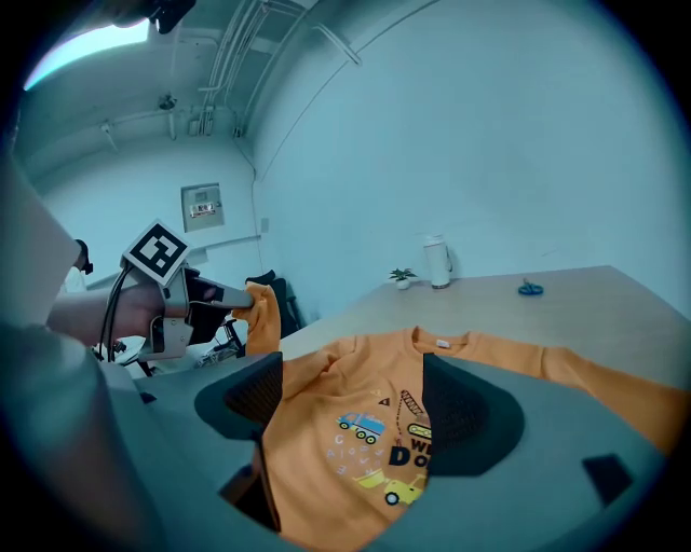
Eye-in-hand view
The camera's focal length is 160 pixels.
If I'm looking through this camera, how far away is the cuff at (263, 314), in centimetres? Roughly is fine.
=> 25 centimetres.
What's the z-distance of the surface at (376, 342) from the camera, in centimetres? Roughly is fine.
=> 32 centimetres.
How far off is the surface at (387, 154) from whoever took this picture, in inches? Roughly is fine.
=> 25 inches.
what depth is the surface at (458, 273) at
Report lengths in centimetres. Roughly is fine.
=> 60 centimetres.
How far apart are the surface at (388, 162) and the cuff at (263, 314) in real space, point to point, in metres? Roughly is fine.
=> 0.79 metres.
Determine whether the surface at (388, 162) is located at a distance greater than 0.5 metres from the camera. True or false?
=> True.
